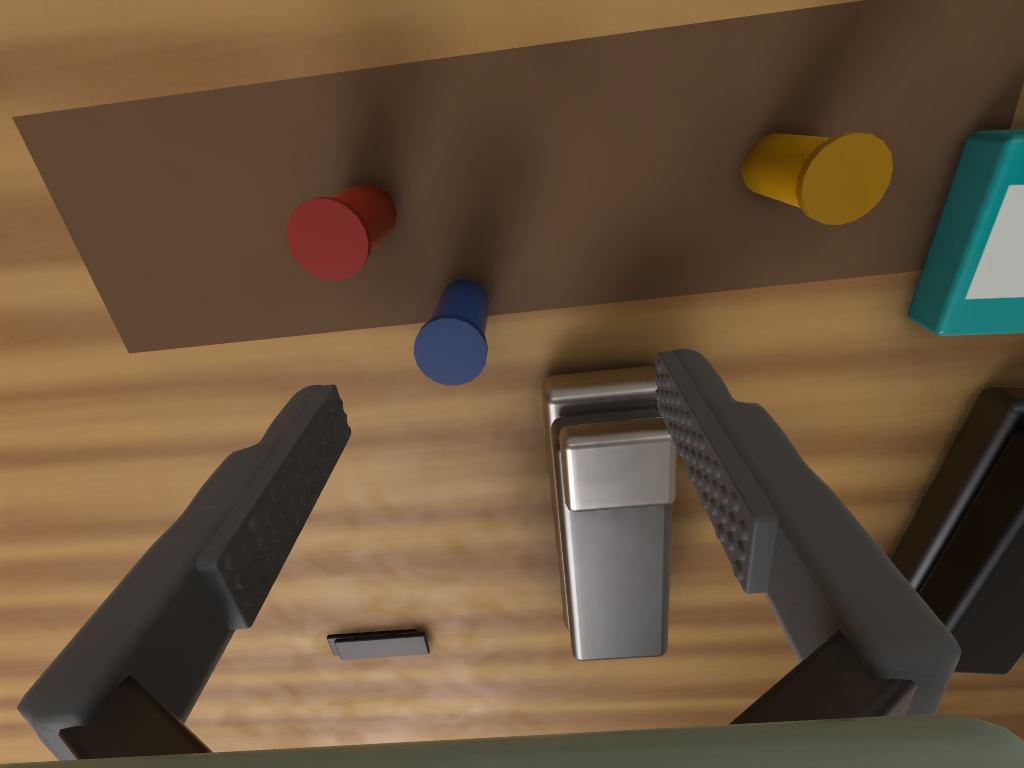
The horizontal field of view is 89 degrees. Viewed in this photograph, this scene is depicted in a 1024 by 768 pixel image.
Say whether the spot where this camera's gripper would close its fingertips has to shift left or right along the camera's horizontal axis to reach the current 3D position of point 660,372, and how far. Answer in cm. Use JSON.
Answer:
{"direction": "right", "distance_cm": 4.0}

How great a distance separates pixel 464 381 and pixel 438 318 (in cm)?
2.5

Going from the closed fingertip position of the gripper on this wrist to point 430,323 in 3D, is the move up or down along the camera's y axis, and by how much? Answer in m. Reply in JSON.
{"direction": "up", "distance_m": 0.023}

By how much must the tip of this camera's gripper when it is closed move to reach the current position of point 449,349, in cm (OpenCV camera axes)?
(-1.8, -1.5, 4.9)

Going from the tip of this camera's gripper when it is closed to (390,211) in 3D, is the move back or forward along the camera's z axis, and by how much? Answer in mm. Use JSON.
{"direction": "forward", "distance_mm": 70}

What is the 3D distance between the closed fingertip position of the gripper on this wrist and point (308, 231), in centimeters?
8.5

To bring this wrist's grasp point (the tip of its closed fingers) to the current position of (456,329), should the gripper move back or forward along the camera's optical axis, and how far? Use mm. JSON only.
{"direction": "forward", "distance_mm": 45}

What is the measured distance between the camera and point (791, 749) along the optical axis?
0.035 metres

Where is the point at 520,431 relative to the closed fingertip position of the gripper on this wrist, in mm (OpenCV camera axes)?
(8, 21, 127)

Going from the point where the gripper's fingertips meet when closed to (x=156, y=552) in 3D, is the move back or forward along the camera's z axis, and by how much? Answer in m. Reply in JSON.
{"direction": "back", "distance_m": 0.052}

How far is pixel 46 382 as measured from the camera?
252 millimetres

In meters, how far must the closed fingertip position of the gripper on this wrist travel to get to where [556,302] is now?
0.106

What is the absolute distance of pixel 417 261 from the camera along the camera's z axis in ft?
0.731

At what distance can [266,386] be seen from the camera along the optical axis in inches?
9.92

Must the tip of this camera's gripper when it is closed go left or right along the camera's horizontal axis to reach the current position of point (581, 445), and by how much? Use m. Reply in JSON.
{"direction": "right", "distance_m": 0.029}

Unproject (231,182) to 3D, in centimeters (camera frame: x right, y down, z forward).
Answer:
(-11.2, -8.1, 20.9)

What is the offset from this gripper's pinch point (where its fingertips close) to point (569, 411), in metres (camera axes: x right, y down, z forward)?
(0.029, 0.009, 0.096)

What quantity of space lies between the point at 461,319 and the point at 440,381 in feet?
0.082

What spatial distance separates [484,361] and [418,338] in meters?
0.024

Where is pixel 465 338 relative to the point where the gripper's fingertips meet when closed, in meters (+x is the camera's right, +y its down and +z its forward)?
(-0.012, -0.018, 0.047)
